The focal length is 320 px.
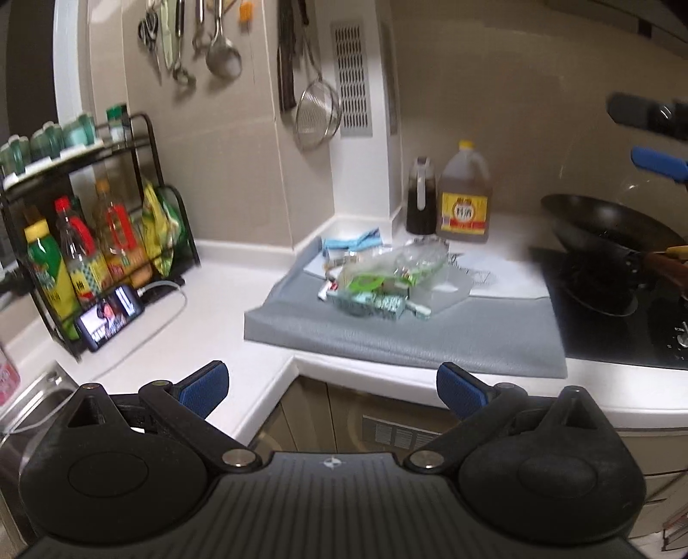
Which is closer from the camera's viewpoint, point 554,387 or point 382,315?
point 554,387

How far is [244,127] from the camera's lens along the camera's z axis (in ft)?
1.831

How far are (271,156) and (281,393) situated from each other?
0.426m

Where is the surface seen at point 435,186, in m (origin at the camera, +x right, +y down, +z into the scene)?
(0.253, -0.257, 0.757)

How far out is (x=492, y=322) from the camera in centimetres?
47.6

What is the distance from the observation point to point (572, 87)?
527mm

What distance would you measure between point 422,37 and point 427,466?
912 millimetres

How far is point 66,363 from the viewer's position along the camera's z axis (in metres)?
0.471

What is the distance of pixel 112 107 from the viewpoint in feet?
1.692

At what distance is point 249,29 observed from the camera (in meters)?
0.438

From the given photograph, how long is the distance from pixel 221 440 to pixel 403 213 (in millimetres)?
873

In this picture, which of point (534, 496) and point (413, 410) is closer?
point (534, 496)

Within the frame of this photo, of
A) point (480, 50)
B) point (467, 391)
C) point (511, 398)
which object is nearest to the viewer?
point (511, 398)

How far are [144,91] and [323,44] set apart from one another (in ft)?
1.500

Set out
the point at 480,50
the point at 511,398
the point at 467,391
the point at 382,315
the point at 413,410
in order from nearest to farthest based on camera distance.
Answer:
the point at 511,398
the point at 467,391
the point at 413,410
the point at 382,315
the point at 480,50

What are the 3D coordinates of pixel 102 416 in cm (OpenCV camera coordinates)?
(-6.6, 3.6, 6.8)

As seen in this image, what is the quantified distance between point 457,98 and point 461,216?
317 mm

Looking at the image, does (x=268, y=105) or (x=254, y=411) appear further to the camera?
(x=268, y=105)

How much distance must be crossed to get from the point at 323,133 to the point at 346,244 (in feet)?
0.800

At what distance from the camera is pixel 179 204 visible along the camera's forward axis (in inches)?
26.80

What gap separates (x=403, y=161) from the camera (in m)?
0.823

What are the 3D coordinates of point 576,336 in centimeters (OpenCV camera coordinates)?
(40.7, 8.1, 42.7)

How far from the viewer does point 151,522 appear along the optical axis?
3.7cm
